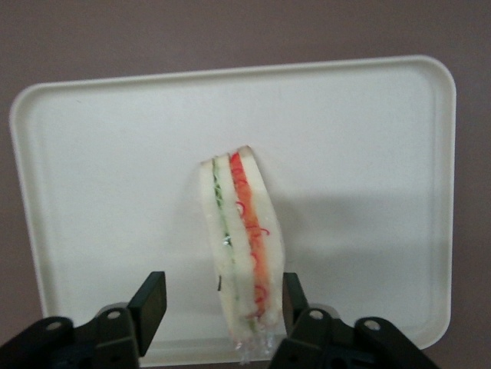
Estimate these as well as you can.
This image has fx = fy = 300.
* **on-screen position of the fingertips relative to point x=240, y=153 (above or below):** below
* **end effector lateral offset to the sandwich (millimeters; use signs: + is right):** +9
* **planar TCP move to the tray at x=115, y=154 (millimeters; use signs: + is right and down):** -105, -65
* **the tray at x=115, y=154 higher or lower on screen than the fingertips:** higher
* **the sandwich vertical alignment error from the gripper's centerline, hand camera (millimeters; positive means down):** -6
